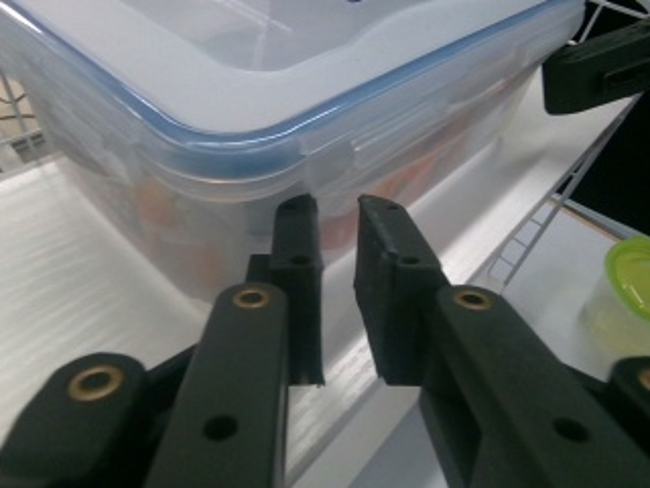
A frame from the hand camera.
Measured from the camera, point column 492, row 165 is 206 millimeters away.
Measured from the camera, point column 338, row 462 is 284 millimeters away.
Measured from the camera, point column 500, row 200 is 187 millimeters away.
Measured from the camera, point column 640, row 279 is 370 millimeters away.
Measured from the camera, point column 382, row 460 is 303 millimeters away.
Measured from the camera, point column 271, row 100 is 96 millimeters away.
